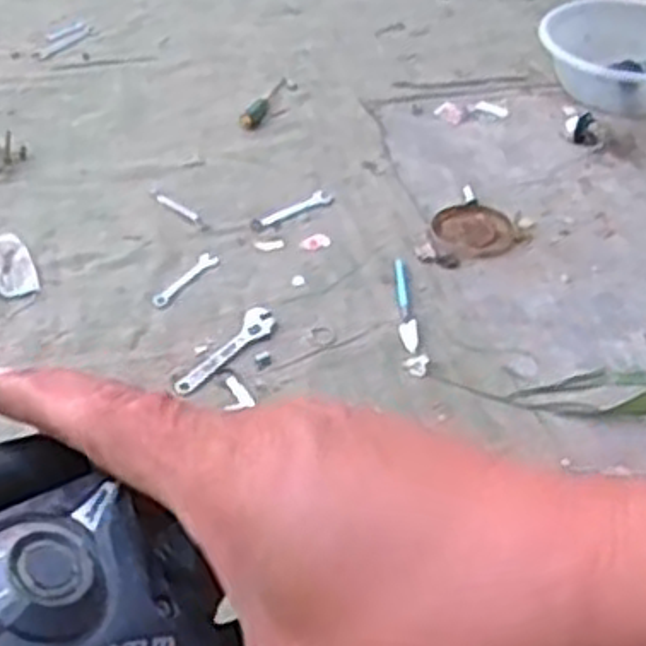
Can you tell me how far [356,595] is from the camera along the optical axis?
227mm

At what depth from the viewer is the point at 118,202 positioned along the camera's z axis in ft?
5.296

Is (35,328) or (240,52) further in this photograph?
(240,52)

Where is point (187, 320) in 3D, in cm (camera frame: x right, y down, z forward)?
(-18.5, -0.4, 142.7)

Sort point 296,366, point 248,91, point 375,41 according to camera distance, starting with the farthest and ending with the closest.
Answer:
point 375,41, point 248,91, point 296,366

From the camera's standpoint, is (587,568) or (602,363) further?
(602,363)

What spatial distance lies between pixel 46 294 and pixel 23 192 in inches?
9.86

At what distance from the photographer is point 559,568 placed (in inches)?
8.90

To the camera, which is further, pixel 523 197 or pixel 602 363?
pixel 523 197

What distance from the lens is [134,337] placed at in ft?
4.617

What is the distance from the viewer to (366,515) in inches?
9.05

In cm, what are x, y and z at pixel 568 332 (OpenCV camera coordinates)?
(33.4, 1.2, 145.7)

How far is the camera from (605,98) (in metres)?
2.018

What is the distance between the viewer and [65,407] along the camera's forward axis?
10.21 inches

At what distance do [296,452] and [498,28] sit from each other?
2.082m

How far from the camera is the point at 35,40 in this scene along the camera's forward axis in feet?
6.576

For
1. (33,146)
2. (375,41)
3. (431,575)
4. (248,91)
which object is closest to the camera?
(431,575)

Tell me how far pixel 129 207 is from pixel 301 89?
49.0 centimetres

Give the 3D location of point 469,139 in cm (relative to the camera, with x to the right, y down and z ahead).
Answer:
(25.0, -31.5, 180.9)

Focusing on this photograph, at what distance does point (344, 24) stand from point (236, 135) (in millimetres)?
501

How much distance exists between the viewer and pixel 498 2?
7.454ft

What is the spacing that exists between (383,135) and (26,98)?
638 mm

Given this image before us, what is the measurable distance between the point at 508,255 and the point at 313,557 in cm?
135.9
